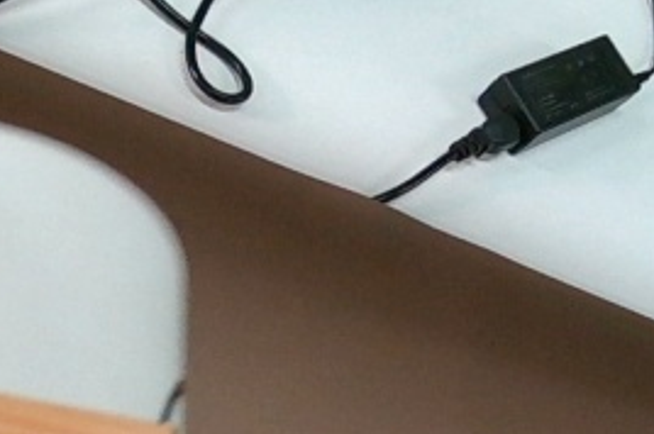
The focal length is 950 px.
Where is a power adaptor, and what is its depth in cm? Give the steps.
Pixel: (579, 84)
Opposite edges: (544, 58), (573, 125)
Apparent size = √((573 - 544)² + (125 - 58)²) = 73 px
Actual size ≈ 4.9 cm
Distance from the camera = focal length × actual size / apparent size = 950 × 4.9 / 73 = 63.8 cm
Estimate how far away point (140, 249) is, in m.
0.139
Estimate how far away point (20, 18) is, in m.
0.524
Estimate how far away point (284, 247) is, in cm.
51.2
